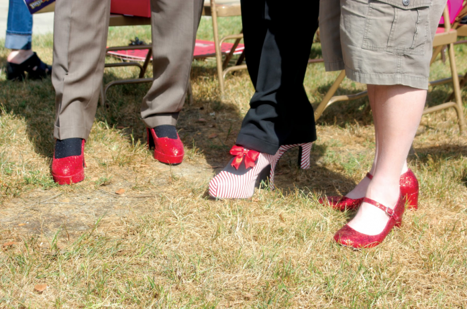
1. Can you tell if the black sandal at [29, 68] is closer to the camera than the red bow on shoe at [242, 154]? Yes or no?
No
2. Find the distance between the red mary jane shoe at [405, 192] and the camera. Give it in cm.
172
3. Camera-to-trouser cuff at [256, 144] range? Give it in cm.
178
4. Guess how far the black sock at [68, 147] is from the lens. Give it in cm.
189
